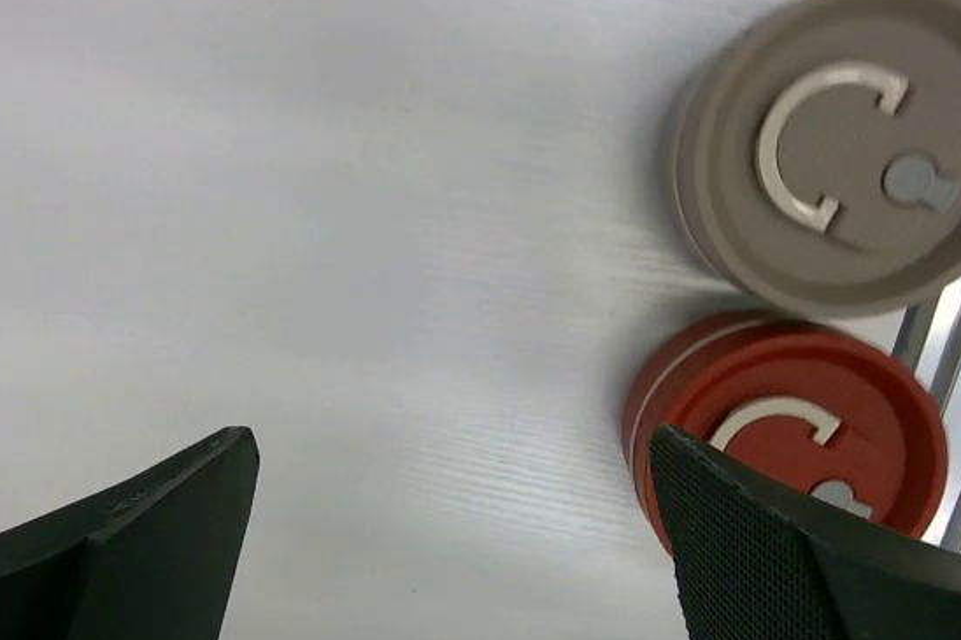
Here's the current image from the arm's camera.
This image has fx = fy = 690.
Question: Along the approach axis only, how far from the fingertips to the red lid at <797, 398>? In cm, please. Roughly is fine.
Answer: 7 centimeters forward.

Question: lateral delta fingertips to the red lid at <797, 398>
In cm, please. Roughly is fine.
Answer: 13 centimeters to the right.

